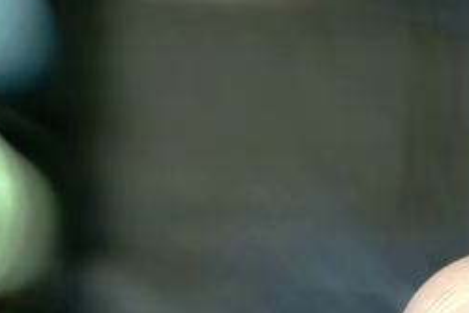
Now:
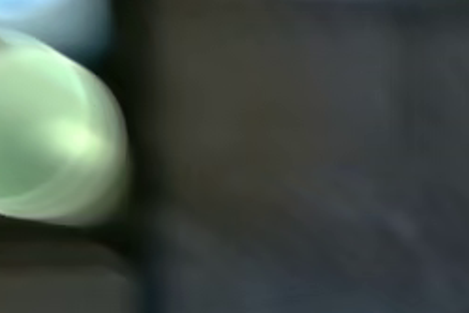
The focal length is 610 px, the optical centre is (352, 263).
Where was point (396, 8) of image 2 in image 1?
[418, 25]
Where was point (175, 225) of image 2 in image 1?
[119, 286]
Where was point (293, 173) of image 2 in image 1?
[271, 228]
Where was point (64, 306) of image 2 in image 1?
out of view
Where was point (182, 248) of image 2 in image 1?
out of view
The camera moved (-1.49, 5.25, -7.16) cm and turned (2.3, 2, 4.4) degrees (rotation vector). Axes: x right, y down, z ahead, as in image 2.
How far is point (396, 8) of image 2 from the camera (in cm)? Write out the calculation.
Same point in image 1: (418, 25)
Lens distortion: small
Corrected for the turn = (418, 25) rotated by (-2.3, -2, -4.4) degrees = (379, 50)
Shift in y = 50 − 8 = 42 px
Pixels from centre = 50 − 263 = -213 px
Depth = (focal length × move down − pixels from centre × move ahead) / shift = (610 × 5.25 − (-213) × (-7.16)) / 42 = (3202.5 − 1525.08) / 42 = 1677.42 / 42 = 39.9 cm
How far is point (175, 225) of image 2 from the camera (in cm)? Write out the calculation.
Same point in image 1: (119, 286)
Lens distortion: small
Corrected for the turn = (119, 286) rotated by (-2.3, -2, -4.4) degrees = (97, 330)
Shift in y = 330 − 225 = 105 px
Pixels from centre = 330 − 263 = 67 px
Depth = (focal length × move down − pixels from centre × move ahead) / shift = (610 × 5.25 − 67 × (-7.16)) / 105 = (3202.5 − (-479.72)) / 105 = 3682.22 / 105 = 35.1 cm
